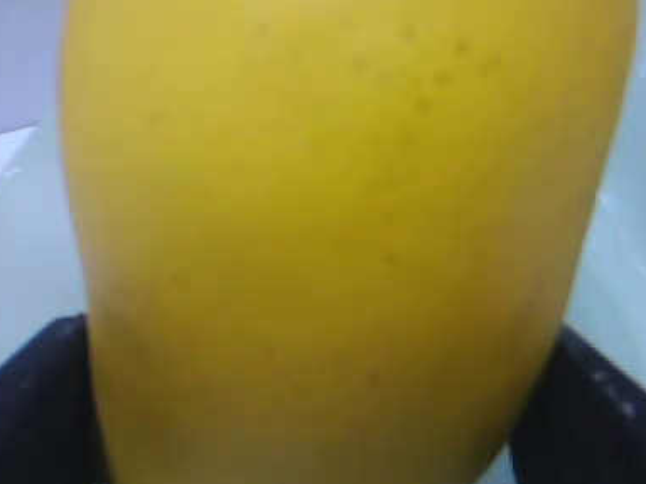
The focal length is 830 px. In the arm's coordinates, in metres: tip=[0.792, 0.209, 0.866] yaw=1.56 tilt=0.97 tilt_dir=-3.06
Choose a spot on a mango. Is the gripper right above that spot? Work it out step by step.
Mango: at (344, 169)
Spot straight below the gripper: (304, 400)
Gap right in the image: about 0.011 m
Gap up in the image: about 0.000 m
Image right, in the arm's axes = (cos(yaw), sin(yaw)) = (cos(1.56), sin(1.56)) = (0.011, 1.000)
Image up, in the arm's axes = (-sin(yaw), cos(yaw)) = (-1.000, 0.011)
Move = gap right * image right + gap up * image up = 0.011 * (0.011, 1.000) + 0.000 * (-1.000, 0.011) = (0.000, 0.011) m
Target = tip + move = (0.792, 0.209) + (0.000, 0.011) = (0.792, 0.220) m
Distance to move = sqrt(0.000^2 + 0.011^2) = 0.011 m
Lined up (within 0.02 m)? 0.011 < 0.02, so yes
